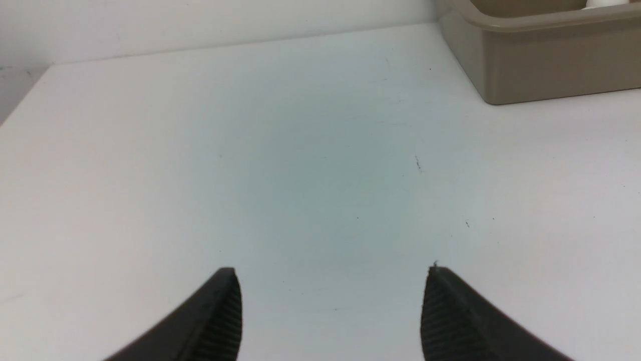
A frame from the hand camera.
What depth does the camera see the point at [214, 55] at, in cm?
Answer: ~53.0 cm
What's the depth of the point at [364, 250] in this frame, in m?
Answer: ~0.297 m
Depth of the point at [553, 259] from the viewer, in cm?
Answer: ~28.2 cm
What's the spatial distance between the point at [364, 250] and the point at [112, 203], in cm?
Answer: ~19.9 cm
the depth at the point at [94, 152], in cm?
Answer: ~40.2 cm
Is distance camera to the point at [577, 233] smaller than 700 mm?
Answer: yes
